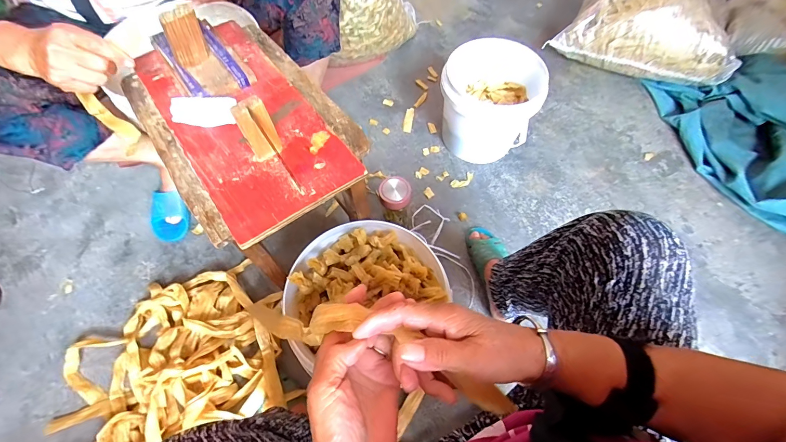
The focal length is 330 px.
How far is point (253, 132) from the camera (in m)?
0.373
